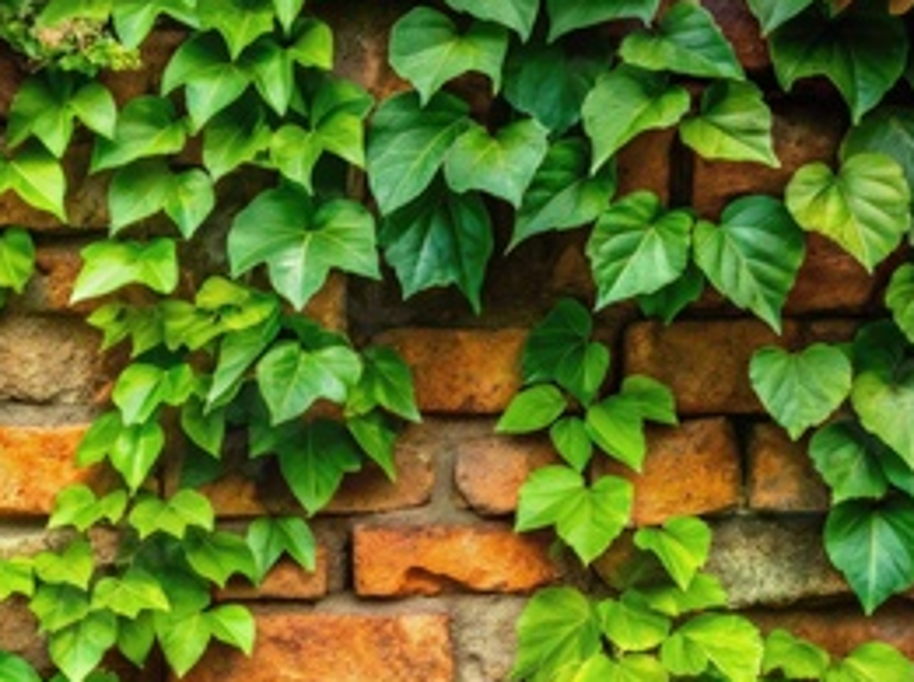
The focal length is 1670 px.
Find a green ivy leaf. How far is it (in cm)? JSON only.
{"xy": [302, 243], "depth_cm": 114.0}
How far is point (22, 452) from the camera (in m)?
1.190
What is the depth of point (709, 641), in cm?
113.6
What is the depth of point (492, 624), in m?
1.197
